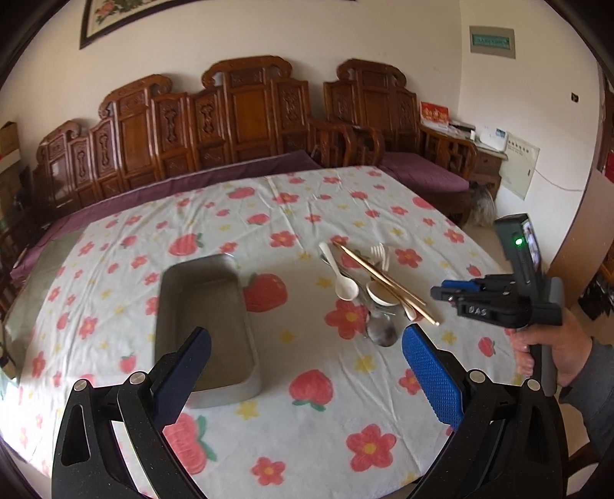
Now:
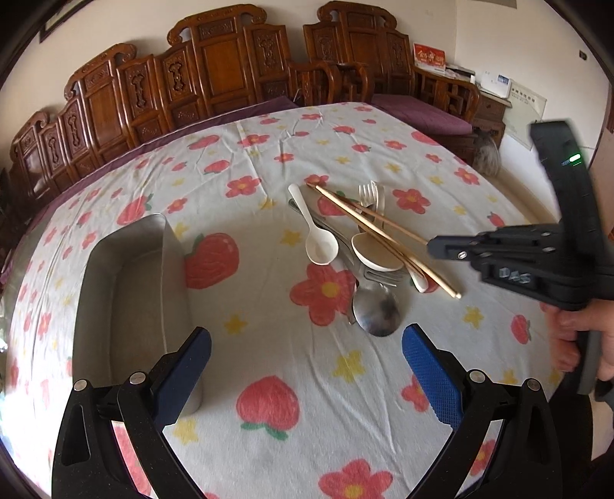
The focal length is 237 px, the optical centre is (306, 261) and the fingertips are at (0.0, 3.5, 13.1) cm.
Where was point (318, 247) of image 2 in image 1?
[343, 289]
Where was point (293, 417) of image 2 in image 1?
[329, 396]
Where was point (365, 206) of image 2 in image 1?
[375, 262]
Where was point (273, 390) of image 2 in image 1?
[316, 379]
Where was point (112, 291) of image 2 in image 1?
[175, 308]
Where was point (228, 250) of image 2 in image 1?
[278, 287]
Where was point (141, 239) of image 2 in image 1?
[206, 271]
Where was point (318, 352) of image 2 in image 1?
[345, 355]
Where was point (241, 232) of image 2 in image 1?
[286, 274]
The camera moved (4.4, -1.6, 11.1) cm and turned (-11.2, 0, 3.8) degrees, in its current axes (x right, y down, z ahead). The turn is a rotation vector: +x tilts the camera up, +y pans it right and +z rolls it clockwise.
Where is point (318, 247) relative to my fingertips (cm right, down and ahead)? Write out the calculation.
Match in image 1: (343, 289)
Lens distortion: small
Corrected for the turn = (343, 289) rotated by (11.2, 0, -3.8) degrees = (343, 240)
Disparity in x = 343 - 318 = 25 px
Pixels from centre = 343 - 306 = 37 px
Depth = (focal length · move right - pixels from centre · move ahead) / disparity = (237 · 4.4 - 37 · 11.1) / 25 = (1042.8 - 410.7) / 25 = 632.1 / 25 = 25.3 cm
Right of the camera = (x - centre x) · depth / focal length = (318 - 306) · 25.3 / 237 = 1.3 cm
Down from the camera = (y - centre y) · depth / focal length = (247 - 261) · 25.3 / 237 = -1.5 cm
Offset = (right, down, depth) - fingertips = (1.3, -1.5, 25.3) - (0.0, 3.5, 13.1) = (1.3, -5.0, 12.2) cm
Between the fingers? no
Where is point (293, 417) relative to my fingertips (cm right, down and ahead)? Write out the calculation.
Match in image 1: (329, 396)
Lens distortion: large, but it has little effect on this depth
Corrected for the turn = (329, 396) rotated by (11.2, 0, -3.8) degrees = (334, 339)
Disparity in y = 339 - 417 = -78 px
Pixels from centre = 339 - 261 = 78 px
Depth = (focal length · move down - pixels from centre · move ahead) / disparity = (237 · (-1.6) - 78 · 11.1) / (-78) = (-379.2 - 865.8) / (-78) = -1245 / (-78) = 16.0 cm
Right of the camera ≈ -1.1 cm
Down from the camera ≈ 12.6 cm
Offset = (right, down, depth) - fingertips = (-1.1, 12.6, 16.0) - (0.0, 3.5, 13.1) = (-1.1, 9.1, 2.9) cm
Between the fingers? no
